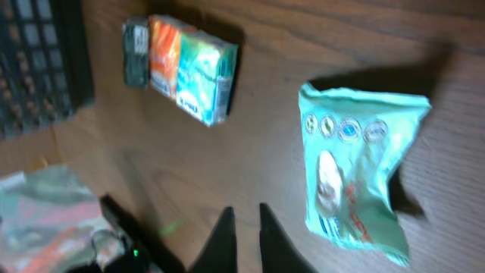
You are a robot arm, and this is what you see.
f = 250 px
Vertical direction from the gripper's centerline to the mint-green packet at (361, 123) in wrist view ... up
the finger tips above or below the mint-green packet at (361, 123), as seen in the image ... below
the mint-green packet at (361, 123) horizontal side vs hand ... right
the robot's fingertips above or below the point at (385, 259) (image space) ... above
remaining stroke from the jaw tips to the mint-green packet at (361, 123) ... 2 inches
